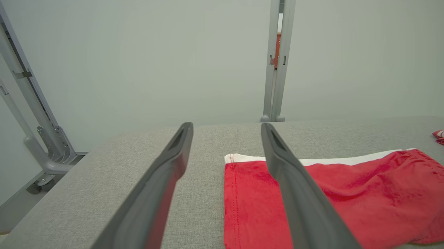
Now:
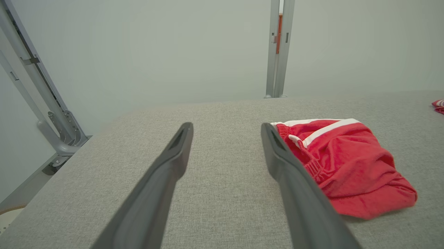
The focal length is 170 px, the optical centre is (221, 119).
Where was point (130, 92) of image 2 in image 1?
[125, 109]
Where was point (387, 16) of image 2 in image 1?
[383, 41]
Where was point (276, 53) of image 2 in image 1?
[274, 75]
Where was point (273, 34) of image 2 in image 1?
[271, 56]
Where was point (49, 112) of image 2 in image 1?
[38, 127]
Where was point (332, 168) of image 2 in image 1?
hidden
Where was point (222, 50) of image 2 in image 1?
[220, 70]
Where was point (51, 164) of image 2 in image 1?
[36, 183]
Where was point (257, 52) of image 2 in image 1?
[255, 73]
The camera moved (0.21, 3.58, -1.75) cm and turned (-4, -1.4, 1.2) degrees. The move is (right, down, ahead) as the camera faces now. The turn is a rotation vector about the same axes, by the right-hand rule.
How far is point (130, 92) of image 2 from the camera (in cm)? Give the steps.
Match in image 1: (125, 109)
Lens distortion: small
Corrected for the turn = (125, 109) rotated by (4, 1.4, -1.2) degrees = (130, 99)
Disparity in y = 99 - 92 = 7 px, too small to triangulate
Depth by eye ≈ 77.8 cm
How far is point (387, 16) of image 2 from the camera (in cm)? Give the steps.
Match in image 1: (383, 41)
Lens distortion: too large to triangulate
Depth by eye ≈ 60.3 cm
